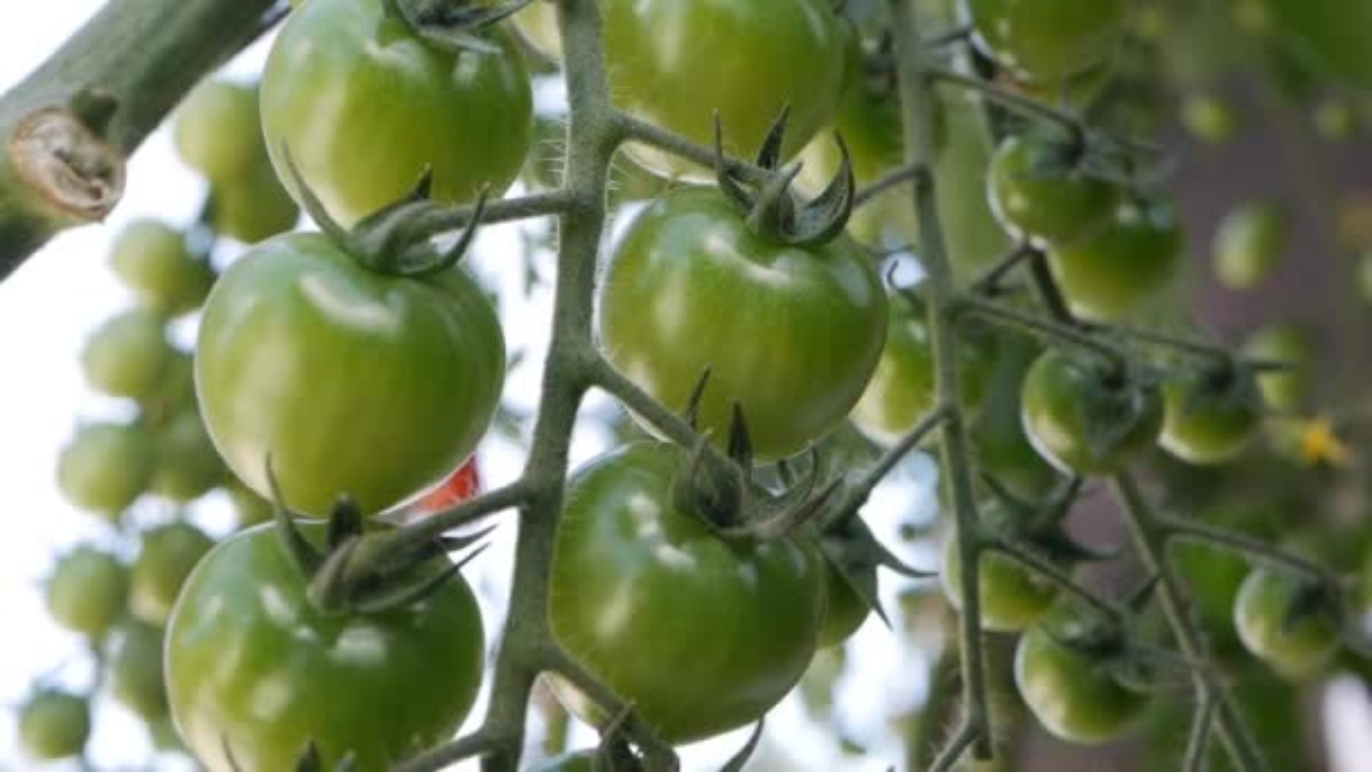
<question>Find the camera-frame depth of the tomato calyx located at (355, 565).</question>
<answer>The camera is 292 mm from the tomato calyx located at (355, 565).</answer>
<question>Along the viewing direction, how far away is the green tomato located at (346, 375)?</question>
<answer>306 mm or so.</answer>
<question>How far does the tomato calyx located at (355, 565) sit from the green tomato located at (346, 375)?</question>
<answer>Looks like 24 mm.</answer>
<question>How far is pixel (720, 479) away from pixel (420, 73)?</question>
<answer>That's roughly 63 mm.</answer>
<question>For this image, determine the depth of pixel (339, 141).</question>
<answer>Approximately 336 mm.</answer>
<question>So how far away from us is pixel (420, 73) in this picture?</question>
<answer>336 mm.</answer>
